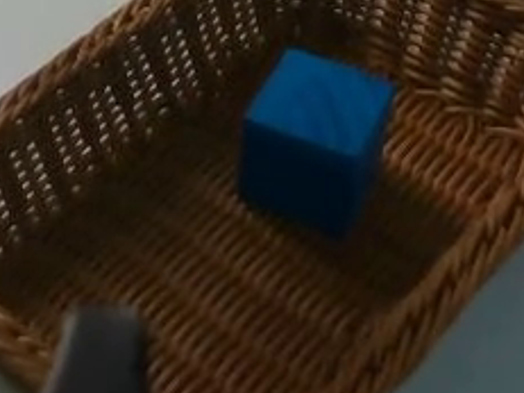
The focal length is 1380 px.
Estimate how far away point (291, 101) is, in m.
0.584
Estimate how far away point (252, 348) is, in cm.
55.8
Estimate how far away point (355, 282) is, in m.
0.581
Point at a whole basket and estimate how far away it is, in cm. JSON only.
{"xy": [139, 269], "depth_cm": 58.8}
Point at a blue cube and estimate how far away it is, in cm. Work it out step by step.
Location: (314, 135)
Edge pixels: (285, 219), (338, 62)
Apparent size = sqrt((338 - 285)^2 + (219 - 62)^2) = 166 px
True size ≈ 7.2 cm
Distance = focal length * true size / apparent size = 1380 * 7.2 / 166 = 59.9 cm
